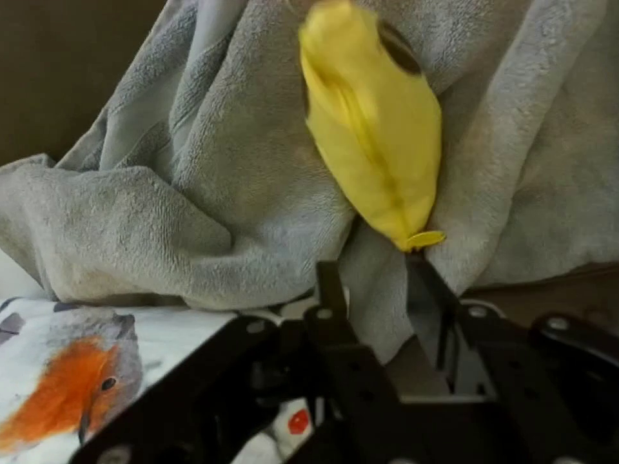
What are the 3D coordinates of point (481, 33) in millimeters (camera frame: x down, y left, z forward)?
(-115, -100, 279)

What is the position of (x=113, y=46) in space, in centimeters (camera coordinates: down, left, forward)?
(-14.8, 15.6, 37.0)

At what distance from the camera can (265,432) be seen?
0.363 meters

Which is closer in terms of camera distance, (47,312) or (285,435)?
(285,435)

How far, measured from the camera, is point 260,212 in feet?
1.240

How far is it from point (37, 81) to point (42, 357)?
23.4 cm

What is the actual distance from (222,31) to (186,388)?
269 mm

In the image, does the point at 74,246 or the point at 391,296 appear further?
the point at 391,296

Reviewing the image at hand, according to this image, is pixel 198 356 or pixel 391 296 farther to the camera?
pixel 391 296

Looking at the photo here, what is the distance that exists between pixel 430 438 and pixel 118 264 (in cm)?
33.0

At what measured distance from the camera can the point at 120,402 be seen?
339 mm

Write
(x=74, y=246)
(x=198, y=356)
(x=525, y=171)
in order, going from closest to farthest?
1. (x=198, y=356)
2. (x=525, y=171)
3. (x=74, y=246)

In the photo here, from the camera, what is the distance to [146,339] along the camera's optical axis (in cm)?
37.3

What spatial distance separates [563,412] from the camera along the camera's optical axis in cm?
8.4

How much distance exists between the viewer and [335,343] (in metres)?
0.112

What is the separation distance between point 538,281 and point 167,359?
343 mm

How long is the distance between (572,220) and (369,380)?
1.090ft

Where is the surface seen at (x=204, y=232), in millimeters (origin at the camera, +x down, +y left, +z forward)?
(0, 85, 379)

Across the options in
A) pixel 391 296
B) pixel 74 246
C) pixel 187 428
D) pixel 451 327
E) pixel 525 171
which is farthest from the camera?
pixel 391 296

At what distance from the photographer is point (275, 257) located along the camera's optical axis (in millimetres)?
385

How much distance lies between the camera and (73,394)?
1.134ft

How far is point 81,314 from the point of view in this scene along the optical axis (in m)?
0.403

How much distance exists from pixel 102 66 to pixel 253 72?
143 millimetres
